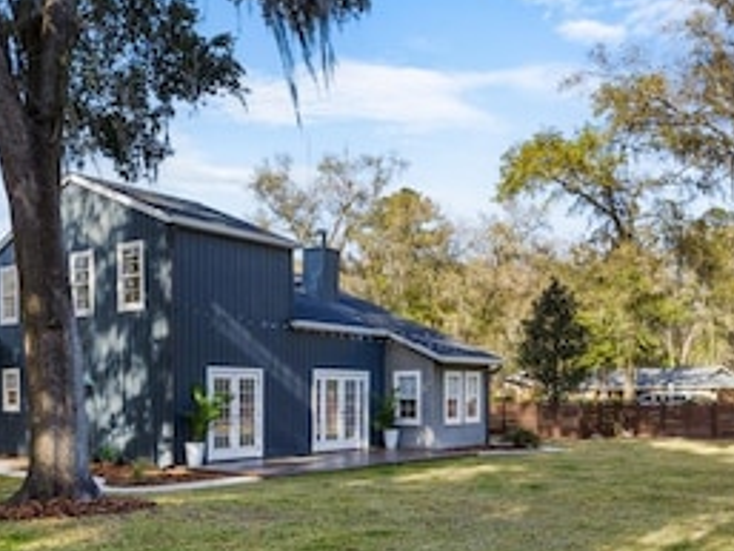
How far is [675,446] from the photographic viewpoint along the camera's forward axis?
812 inches

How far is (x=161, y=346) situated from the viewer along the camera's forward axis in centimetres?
1370

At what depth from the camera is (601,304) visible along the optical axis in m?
29.3

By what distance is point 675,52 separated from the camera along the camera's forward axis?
26.3 meters

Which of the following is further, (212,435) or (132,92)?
(212,435)

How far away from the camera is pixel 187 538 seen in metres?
7.12

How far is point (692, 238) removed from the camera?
28784 mm

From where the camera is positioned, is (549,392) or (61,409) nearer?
(61,409)

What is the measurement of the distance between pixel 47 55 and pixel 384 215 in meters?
27.1

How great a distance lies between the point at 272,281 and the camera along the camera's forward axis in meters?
15.7

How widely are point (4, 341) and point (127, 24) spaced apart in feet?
26.6

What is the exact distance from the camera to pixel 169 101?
1176 cm

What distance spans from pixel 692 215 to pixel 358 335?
16186 mm

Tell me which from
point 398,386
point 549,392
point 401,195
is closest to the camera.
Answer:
point 398,386

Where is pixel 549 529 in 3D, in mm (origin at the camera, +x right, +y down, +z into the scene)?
(1779, 2497, 7756)

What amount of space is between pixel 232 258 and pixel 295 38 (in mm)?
6085

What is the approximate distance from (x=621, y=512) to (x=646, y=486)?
2.89 m

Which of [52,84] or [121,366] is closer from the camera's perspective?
[52,84]

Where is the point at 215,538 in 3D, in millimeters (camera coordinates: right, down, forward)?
(-1381, 2399, 7120)

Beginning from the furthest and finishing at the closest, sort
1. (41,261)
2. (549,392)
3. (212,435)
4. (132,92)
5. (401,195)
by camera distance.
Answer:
(401,195)
(549,392)
(212,435)
(132,92)
(41,261)

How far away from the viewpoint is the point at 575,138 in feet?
99.3

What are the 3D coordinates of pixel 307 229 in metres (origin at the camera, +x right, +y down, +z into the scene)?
(-2.66, -1.79, 36.24)

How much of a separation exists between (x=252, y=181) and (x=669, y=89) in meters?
17.4
